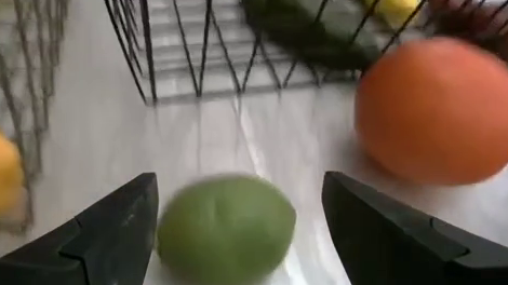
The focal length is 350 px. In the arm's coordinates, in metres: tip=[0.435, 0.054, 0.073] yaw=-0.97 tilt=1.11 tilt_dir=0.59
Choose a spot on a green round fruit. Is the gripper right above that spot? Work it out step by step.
Green round fruit: pixel (224, 235)
Going straight down, the gripper lands at: (233, 239)
Gap right in the image ≈ -0.004 m
Gap up in the image ≈ 0.001 m
Image right, in the arm's axes = (cos(yaw), sin(yaw)) = (cos(-0.97), sin(-0.97)) = (0.565, -0.825)
Image up, in the arm's axes = (-sin(yaw), cos(yaw)) = (0.825, 0.565)
Move = gap right · image right + gap up · image up = -0.004 · (0.565, -0.825) + 0.001 · (0.825, 0.565) = (-0.001, 0.004) m
Goal = tip + move = (0.435, 0.054) + (-0.001, 0.004) = (0.434, 0.058) m
Distance to move = √((-0.001)² + 0.004²) = 0.004 m
Lined up (within 0.02 m)? 0.004 < 0.02, so yes
